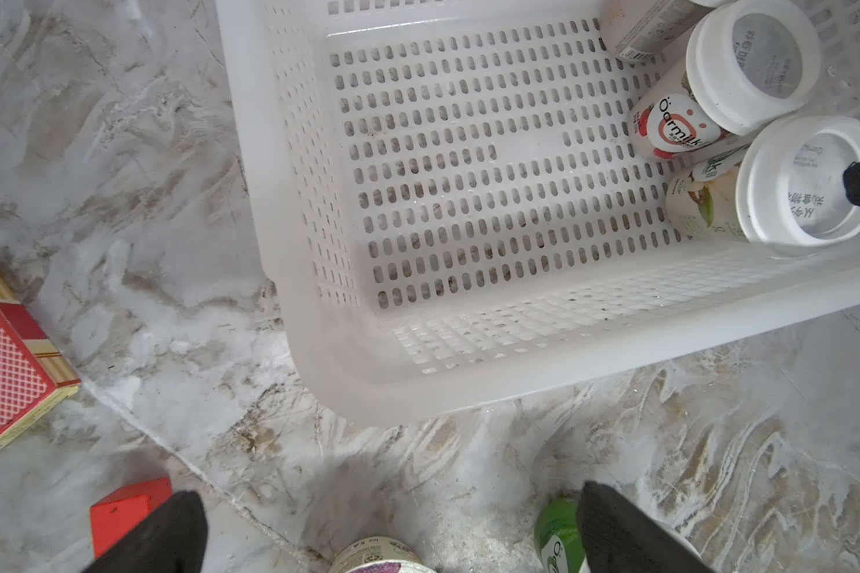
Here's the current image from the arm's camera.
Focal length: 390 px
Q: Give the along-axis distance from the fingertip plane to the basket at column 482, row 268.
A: 0.171 m
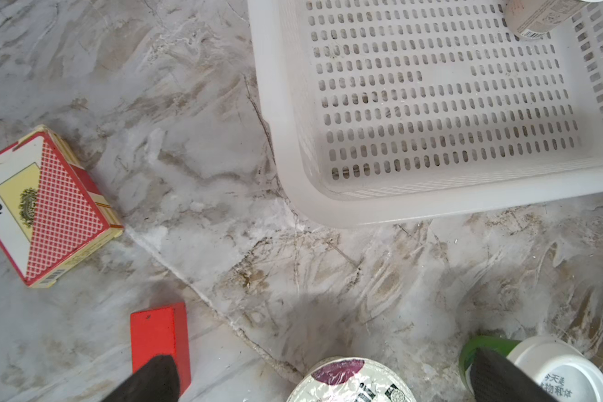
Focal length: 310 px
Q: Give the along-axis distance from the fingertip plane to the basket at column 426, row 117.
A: 0.218 m
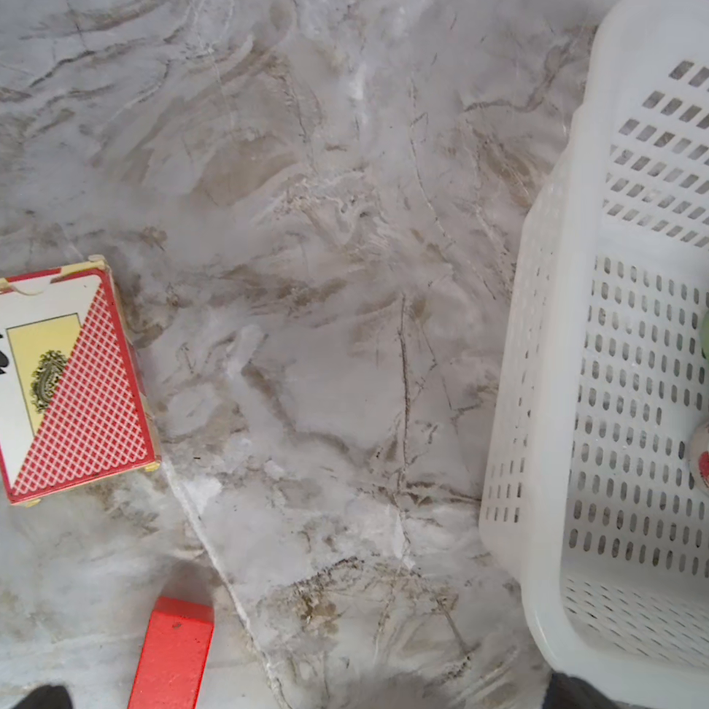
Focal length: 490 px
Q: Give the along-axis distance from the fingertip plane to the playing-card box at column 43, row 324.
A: 0.154 m
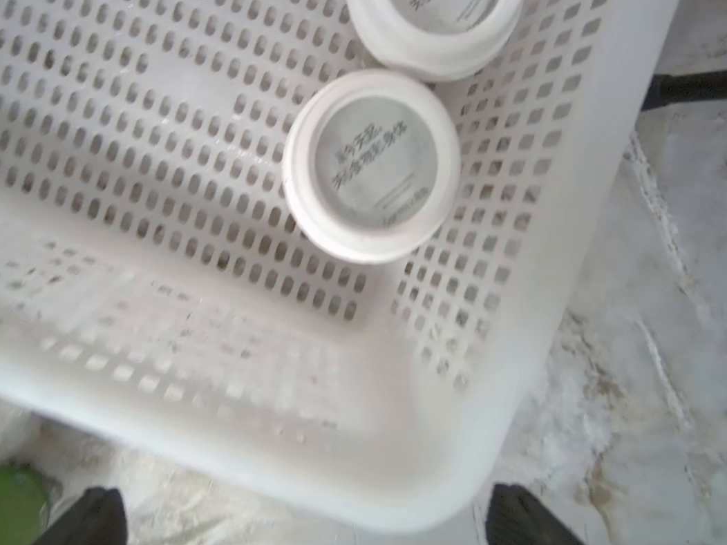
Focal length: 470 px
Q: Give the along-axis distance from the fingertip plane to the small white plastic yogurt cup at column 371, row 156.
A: 0.115 m
